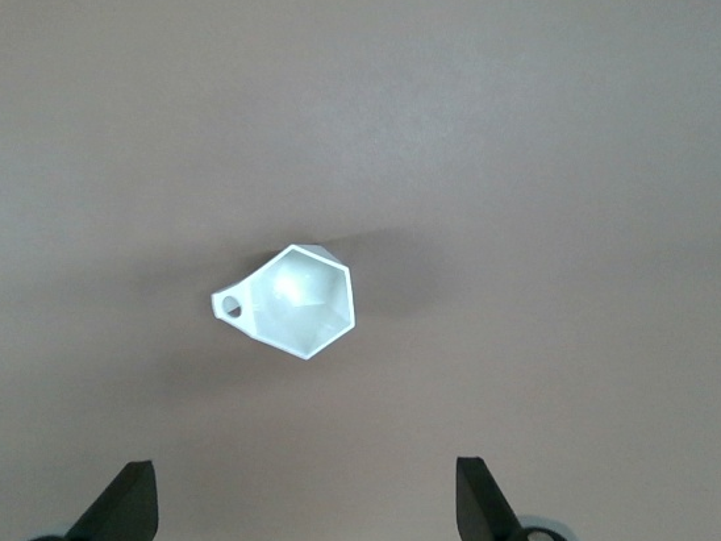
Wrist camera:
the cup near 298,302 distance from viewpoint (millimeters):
470
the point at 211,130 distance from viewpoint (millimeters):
452
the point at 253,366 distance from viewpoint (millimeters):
491
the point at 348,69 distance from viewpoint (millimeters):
448
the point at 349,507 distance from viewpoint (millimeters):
521
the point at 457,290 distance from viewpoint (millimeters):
488
